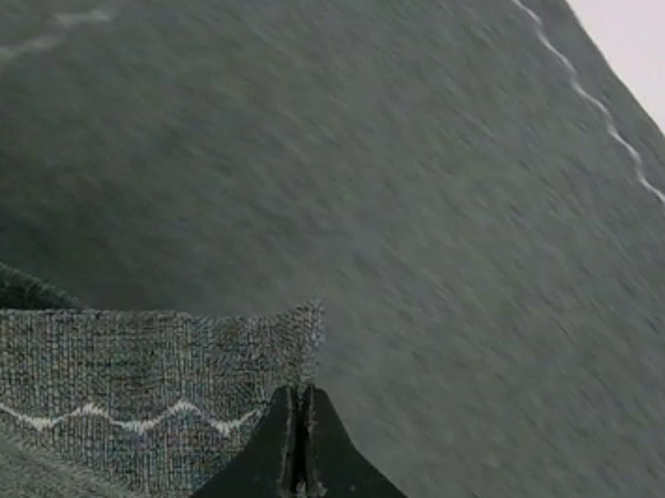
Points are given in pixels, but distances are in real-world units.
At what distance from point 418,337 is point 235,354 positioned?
113 millimetres

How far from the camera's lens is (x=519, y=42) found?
297mm

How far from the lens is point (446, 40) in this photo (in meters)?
0.286

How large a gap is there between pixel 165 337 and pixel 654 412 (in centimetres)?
20.8

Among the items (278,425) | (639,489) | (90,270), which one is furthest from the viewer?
(639,489)

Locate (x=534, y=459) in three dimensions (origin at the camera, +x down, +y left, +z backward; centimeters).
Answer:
(7.5, -7.2, -25.7)

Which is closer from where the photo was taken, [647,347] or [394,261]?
[394,261]

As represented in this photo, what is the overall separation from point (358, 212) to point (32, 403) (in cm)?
13.6

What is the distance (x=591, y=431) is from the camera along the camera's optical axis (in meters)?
0.268

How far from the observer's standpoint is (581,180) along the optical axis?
0.963 feet

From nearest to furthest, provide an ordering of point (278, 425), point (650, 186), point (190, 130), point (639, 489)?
point (278, 425) < point (190, 130) < point (639, 489) < point (650, 186)

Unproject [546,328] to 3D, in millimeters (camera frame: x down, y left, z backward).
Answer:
(30, -79, -273)

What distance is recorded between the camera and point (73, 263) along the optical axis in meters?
0.222

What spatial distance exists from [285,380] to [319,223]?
0.102m

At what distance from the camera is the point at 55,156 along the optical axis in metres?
0.228

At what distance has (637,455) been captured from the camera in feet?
0.892

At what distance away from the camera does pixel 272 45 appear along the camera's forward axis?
0.859 ft

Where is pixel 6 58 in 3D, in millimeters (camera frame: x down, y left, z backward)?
(-60, 103, -231)

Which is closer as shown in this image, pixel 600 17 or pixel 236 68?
pixel 236 68

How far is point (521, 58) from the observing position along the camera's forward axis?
295mm

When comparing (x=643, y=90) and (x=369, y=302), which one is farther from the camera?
(x=643, y=90)

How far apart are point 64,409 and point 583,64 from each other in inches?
9.69

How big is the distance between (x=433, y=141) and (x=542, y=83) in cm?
5.6
